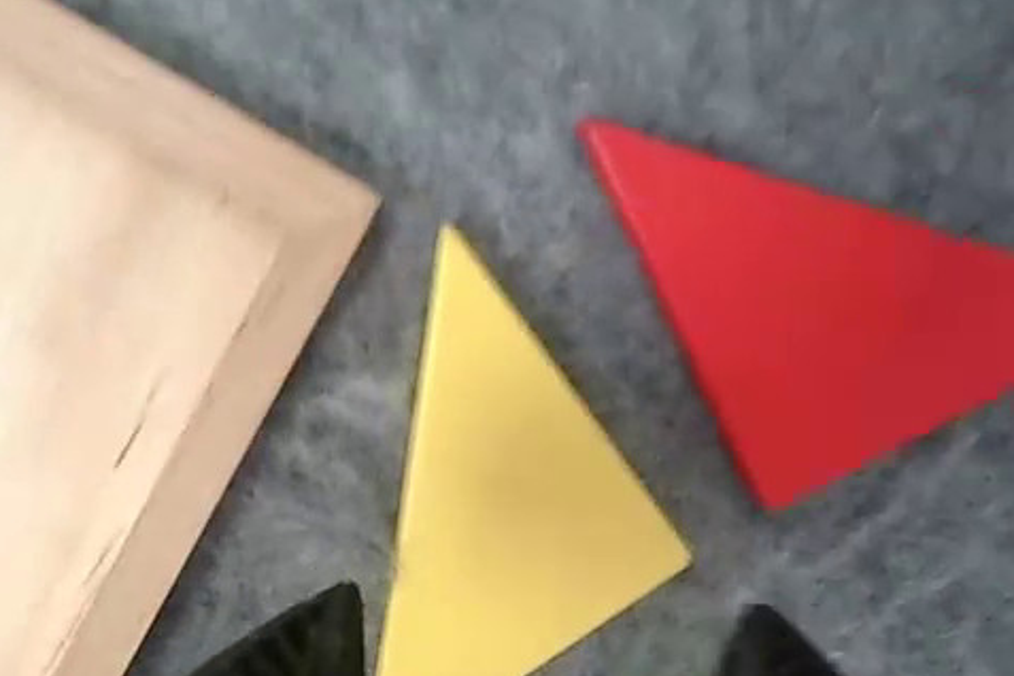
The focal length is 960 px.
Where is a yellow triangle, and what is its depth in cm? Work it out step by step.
Position in the image: (534, 536)
Edge pixels: (403, 500), (680, 541)
Span in pixels = √((680 - 403)² + (541 - 500)²) = 280 px
Physical span ≈ 4.6 cm
Depth = focal length × physical span / span in pixels = 960 × 4.6 / 280 = 15.8 cm
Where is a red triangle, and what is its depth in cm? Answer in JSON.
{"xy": [847, 328], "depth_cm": 14.9}
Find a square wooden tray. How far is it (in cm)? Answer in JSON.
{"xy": [39, 275], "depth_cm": 14.8}
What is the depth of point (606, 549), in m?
0.159
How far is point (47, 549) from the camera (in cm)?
16.1
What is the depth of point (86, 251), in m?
0.148
